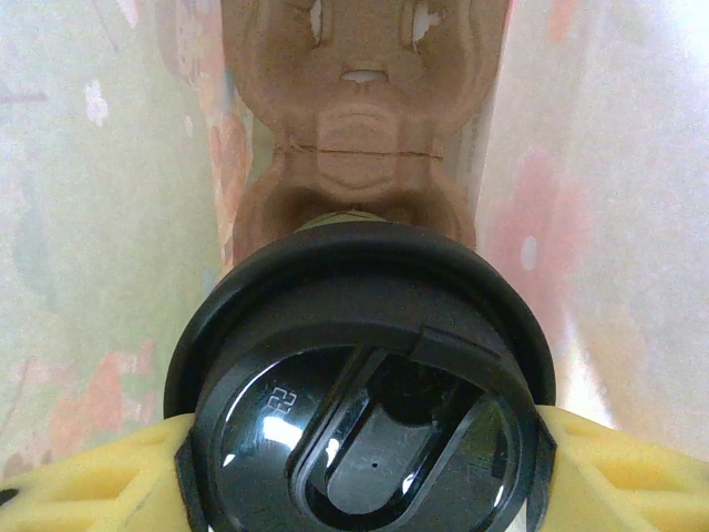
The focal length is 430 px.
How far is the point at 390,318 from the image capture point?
74 millimetres

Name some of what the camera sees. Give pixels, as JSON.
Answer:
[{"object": "pulp carrier", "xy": [355, 145]}]

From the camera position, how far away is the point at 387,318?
74mm

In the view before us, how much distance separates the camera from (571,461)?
0.230ft

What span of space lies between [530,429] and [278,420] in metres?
0.05

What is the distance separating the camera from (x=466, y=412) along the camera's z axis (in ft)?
0.27

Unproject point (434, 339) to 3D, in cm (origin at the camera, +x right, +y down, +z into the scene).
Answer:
(1.3, 1.2, 7.3)

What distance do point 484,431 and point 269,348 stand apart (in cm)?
4.4

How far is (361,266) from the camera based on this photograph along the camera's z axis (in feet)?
0.29

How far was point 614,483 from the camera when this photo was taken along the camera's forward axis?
67 millimetres

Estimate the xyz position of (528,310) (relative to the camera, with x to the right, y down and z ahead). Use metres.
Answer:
(0.037, 0.009, 0.093)

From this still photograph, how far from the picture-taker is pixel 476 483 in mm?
86

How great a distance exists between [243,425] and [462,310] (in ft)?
0.15

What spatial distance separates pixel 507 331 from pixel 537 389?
0.02m

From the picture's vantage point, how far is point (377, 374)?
0.08 meters
